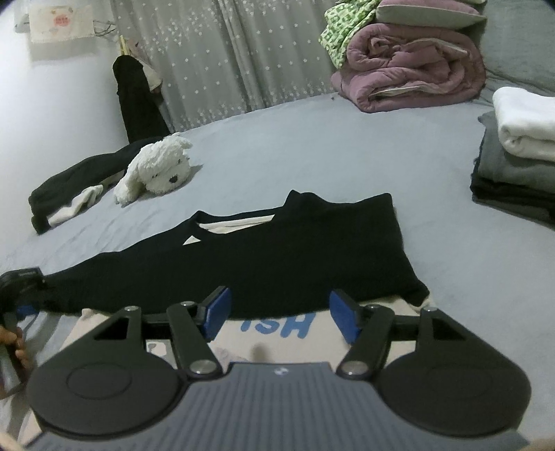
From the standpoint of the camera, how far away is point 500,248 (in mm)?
177

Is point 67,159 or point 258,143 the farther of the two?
point 67,159

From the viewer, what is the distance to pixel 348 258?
204 millimetres

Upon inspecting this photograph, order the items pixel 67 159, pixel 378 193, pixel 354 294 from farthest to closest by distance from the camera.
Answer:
pixel 67 159 → pixel 378 193 → pixel 354 294

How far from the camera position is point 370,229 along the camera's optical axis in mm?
229

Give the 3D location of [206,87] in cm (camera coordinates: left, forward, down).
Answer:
(68.8, 208.1, -132.8)

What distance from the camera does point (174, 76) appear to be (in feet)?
6.641

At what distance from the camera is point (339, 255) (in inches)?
8.28

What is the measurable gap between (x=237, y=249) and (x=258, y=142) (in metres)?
0.490

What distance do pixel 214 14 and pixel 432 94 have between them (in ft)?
6.865

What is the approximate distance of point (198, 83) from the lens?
2060 millimetres

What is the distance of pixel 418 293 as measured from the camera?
6.43 inches

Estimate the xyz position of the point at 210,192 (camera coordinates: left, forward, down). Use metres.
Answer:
(0.128, 0.460, -0.070)

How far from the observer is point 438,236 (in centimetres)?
21.8

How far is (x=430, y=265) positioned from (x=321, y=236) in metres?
0.105

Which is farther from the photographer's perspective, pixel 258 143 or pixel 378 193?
pixel 258 143

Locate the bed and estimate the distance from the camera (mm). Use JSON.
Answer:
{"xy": [312, 153], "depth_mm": 493}

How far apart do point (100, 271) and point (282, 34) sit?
2.281m
